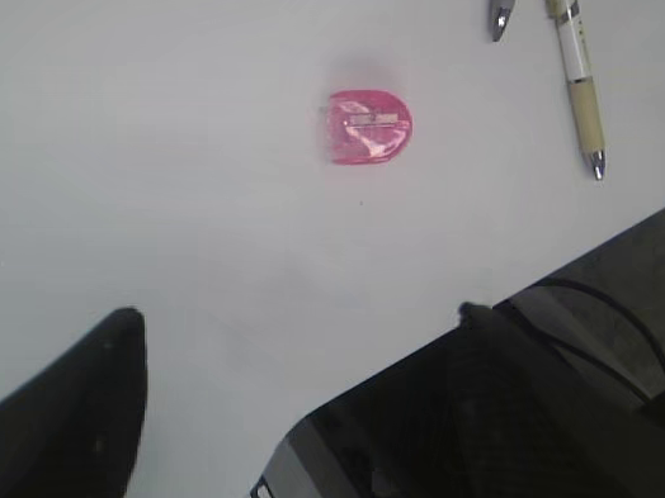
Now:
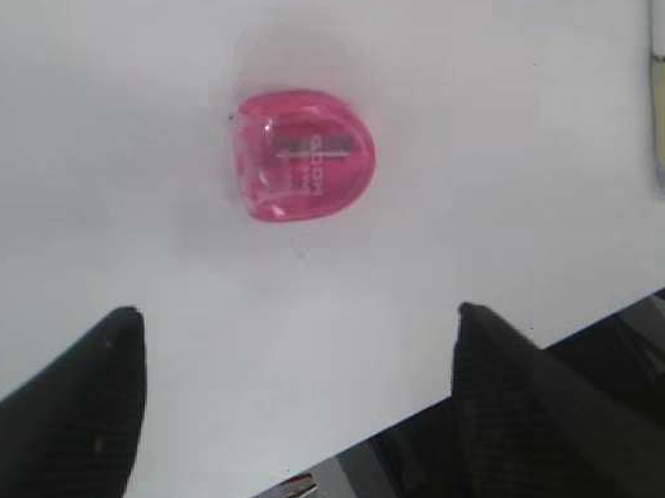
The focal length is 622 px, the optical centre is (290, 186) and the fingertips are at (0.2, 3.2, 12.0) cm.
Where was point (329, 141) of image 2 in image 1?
[384, 115]
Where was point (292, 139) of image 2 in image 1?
[360, 114]
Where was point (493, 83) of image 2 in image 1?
[476, 95]
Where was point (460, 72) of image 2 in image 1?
[456, 88]
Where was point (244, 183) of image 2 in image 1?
[330, 144]
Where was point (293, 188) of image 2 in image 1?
[363, 143]
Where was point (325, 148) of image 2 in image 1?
[381, 120]
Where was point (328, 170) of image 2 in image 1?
[384, 133]
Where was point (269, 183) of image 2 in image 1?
[347, 141]
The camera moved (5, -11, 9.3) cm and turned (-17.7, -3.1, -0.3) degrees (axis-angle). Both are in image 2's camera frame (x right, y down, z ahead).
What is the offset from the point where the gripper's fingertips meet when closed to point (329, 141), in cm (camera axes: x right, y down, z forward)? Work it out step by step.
Match in image 1: (384, 115)
Lens distortion: small
With the camera's turn undone = (384, 115) rotated by (17.7, 3.1, 0.3) degrees = (430, -95)
Disparity in y = -95 - 141 = -236 px
Pixels from centre = -95 - 186 = -281 px
Depth = (focal length * move down - pixels from centre * move ahead) / disparity = (622 * (-11) - (-281) * 9.3) / (-236) = (-6842 - (-2613.3)) / (-236) = -4228.7 / (-236) = 17.9 cm
Right of the camera = (x - centre x) * depth / focal length = (329 - 290) * 17.9 / 622 = 1.1 cm
Down from the camera = (y - centre y) * depth / focal length = (141 - 186) * 17.9 / 622 = -1.3 cm
From the fingertips = (right, down, depth) - fingertips = (1.1, -1.3, 17.9) - (0.2, 3.2, 12.0) = (0.9, -4.5, 5.9) cm
Would the fingertips close on that exact spot? no
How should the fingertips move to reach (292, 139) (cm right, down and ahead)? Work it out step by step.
Match in image 1: (360, 114)
Lens distortion: small
With the camera's turn undone = (360, 114) rotated by (17.7, 3.1, 0.3) degrees = (403, -96)
Disparity in y = -96 - 139 = -235 px
Pixels from centre = -96 - 186 = -282 px
Depth = (focal length * move down - pixels from centre * move ahead) / disparity = (622 * (-11) - (-282) * 9.3) / (-235) = (-6842 - (-2622.6)) / (-235) = -4219.4 / (-235) = 18.0 cm
Right of the camera = (x - centre x) * depth / focal length = (292 - 290) * 18.0 / 622 = 0.1 cm
Down from the camera = (y - centre y) * depth / focal length = (139 - 186) * 18.0 / 622 = -1.4 cm
From the fingertips = (right, down, depth) - fingertips = (0.1, -1.4, 18.0) - (0.2, 3.2, 12.0) = (-0.1, -4.6, 6.0) cm
Would the fingertips close on that exact spot? no
